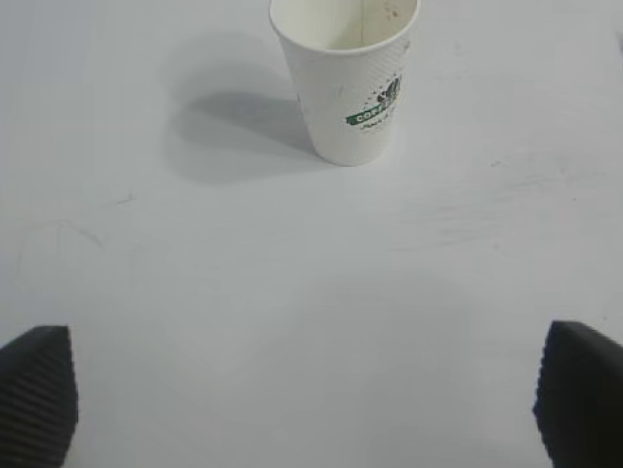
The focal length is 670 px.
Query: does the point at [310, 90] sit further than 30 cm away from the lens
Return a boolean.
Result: True
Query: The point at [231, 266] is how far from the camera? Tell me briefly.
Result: Roughly 44 cm.
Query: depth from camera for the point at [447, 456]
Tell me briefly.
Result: That's 36 cm.
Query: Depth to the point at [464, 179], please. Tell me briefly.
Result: The camera is 46 cm from the point at [464, 179].
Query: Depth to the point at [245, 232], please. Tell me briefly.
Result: 45 cm from the camera.
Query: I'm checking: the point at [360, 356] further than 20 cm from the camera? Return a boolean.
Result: True
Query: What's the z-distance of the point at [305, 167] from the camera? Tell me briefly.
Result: Maybe 48 cm.
